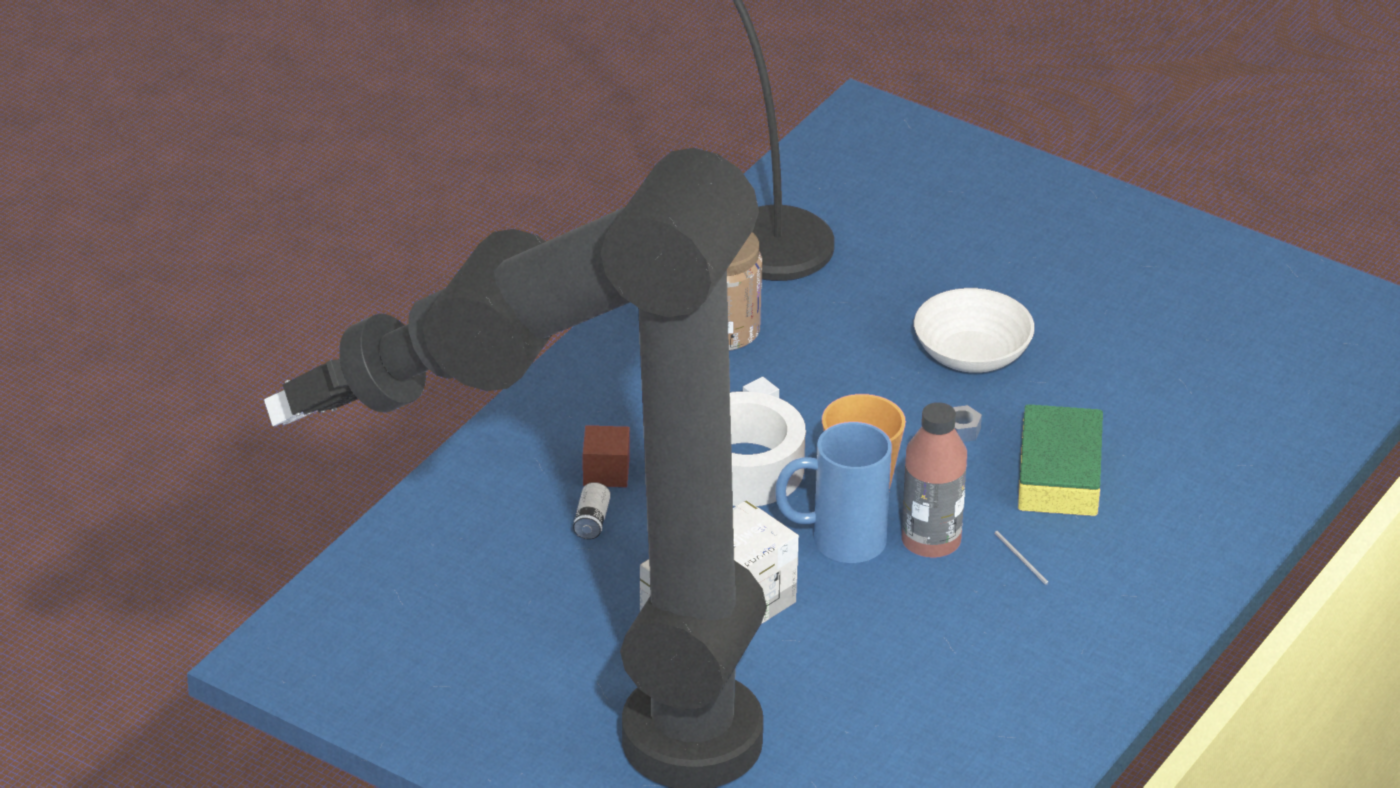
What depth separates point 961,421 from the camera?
3.987m

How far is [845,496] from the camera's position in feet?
12.416

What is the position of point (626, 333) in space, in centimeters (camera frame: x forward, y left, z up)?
(409.0, 7.1, 5.8)

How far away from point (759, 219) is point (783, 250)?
56mm

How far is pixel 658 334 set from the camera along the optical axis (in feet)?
10.943

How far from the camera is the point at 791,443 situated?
153.08 inches

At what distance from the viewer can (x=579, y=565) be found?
150.60 inches

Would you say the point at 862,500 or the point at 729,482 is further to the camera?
the point at 862,500

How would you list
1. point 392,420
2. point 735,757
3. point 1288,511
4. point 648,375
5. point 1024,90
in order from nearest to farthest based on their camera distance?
1. point 648,375
2. point 735,757
3. point 1288,511
4. point 392,420
5. point 1024,90

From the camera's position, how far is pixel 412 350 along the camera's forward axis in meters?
3.490

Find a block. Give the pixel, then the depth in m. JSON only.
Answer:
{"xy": [606, 455], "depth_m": 3.886}

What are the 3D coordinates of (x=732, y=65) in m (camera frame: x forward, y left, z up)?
(5.885, -0.045, 0.456)

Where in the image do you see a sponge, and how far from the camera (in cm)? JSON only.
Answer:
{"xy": [1061, 460], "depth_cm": 389.1}

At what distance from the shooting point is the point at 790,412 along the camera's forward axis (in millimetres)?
3923

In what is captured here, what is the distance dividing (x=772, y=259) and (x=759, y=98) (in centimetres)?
169.1

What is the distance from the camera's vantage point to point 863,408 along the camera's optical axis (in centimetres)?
389.5

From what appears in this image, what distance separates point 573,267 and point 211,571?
1793 mm

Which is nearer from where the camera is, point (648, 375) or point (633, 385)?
point (648, 375)

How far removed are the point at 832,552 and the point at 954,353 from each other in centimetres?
32.2
